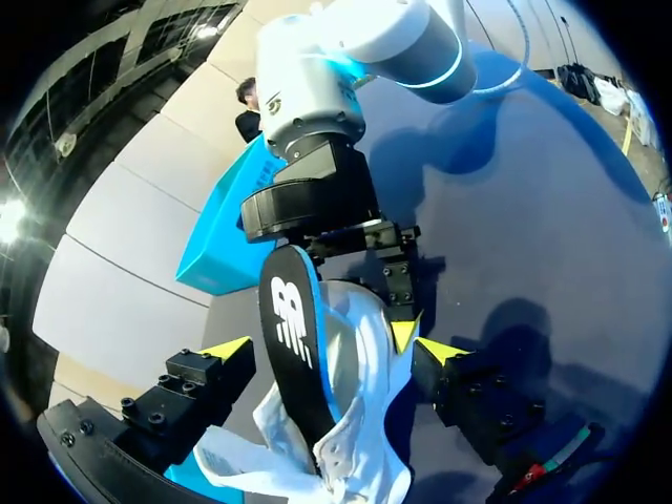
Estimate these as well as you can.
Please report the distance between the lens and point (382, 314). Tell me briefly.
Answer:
I'd estimate 16.2 cm.
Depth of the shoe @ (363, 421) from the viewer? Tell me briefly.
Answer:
Somewhere near 12.0 cm.
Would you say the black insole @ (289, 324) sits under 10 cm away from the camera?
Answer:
Nope
